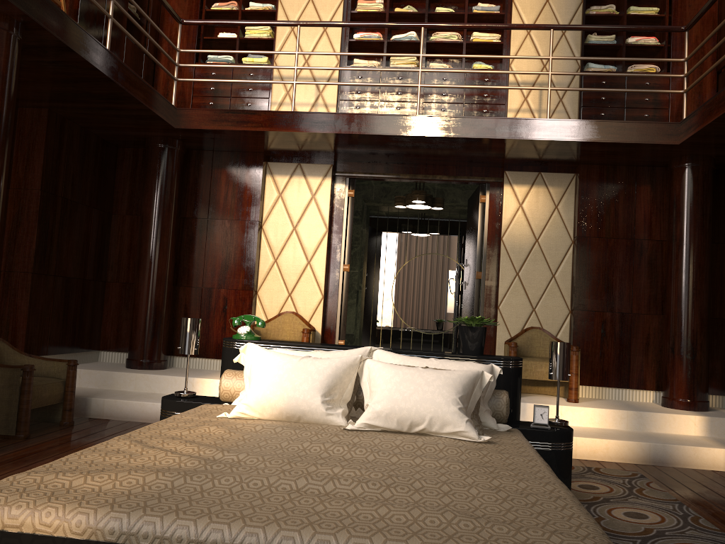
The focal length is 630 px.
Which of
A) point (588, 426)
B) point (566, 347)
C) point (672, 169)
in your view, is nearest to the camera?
point (566, 347)

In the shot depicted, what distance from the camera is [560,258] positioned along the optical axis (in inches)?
208

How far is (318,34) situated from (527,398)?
143 inches

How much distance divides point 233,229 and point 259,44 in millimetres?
1864

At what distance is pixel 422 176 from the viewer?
557cm

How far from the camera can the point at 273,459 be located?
1808 mm

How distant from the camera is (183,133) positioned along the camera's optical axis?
5079mm

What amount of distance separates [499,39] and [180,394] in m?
4.34

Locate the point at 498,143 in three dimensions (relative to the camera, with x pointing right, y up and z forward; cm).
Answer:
(104, 98, 480)

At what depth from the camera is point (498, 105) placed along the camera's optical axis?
550 centimetres

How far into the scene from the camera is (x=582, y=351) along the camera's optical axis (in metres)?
5.13

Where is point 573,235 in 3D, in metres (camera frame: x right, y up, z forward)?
(1.78, 0.31, 5.30)

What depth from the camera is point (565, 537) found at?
1.33 metres

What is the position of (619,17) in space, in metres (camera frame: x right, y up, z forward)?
(2.28, 2.26, 5.57)

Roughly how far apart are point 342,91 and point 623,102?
2.44 meters

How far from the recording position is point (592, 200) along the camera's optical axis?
521 centimetres

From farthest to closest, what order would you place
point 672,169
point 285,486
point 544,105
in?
point 544,105 > point 672,169 > point 285,486

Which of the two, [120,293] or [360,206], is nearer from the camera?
[120,293]

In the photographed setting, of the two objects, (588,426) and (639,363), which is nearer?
(588,426)

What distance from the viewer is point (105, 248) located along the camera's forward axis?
18.2 ft

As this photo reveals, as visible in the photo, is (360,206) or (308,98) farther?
(360,206)

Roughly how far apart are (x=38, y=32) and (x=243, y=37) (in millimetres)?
2796

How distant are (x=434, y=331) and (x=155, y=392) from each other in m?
3.45
